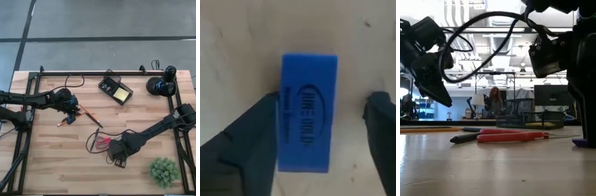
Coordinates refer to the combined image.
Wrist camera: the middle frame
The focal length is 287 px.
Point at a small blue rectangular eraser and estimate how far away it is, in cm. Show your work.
Pixel: (308, 112)
Edge pixels: (279, 111), (333, 115)
Size in pixels = sqrt((333 - 279)**2 + (115 - 111)**2) = 54 px
True size ~ 1.7 cm
Distance from the camera = focal length * true size / size in pixels = 287 * 1.7 / 54 = 9.0 cm
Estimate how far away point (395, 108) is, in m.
0.092
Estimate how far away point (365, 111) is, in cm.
9.9
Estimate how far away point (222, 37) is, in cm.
9.4
